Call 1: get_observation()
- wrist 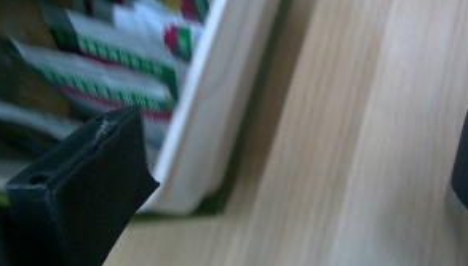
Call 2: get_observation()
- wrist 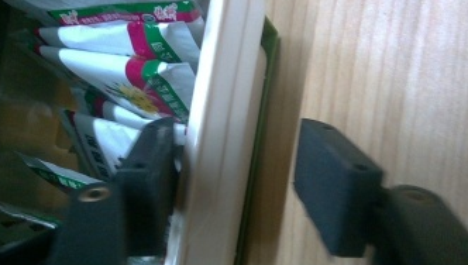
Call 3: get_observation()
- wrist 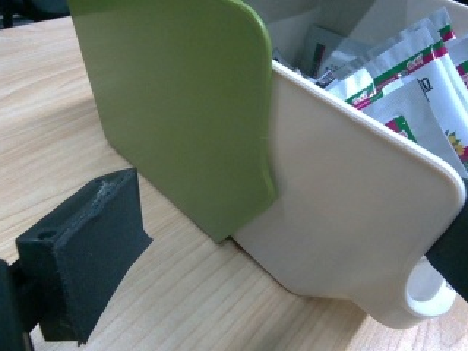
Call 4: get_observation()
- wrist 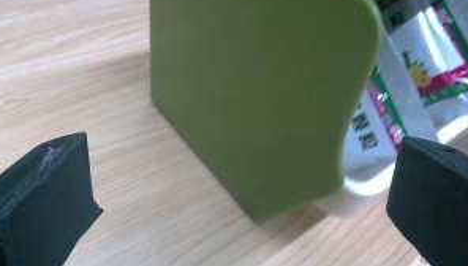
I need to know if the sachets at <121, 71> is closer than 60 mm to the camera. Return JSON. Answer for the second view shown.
{"estimate": false}
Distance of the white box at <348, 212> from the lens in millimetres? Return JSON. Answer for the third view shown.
{"estimate_mm": 92}
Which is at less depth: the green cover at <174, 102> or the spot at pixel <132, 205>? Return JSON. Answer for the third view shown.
{"estimate": "spot at pixel <132, 205>"}
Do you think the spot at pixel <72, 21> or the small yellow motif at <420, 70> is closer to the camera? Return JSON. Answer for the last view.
{"estimate": "small yellow motif at <420, 70>"}
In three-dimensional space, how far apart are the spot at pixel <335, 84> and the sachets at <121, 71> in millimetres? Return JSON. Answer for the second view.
{"estimate_mm": 86}
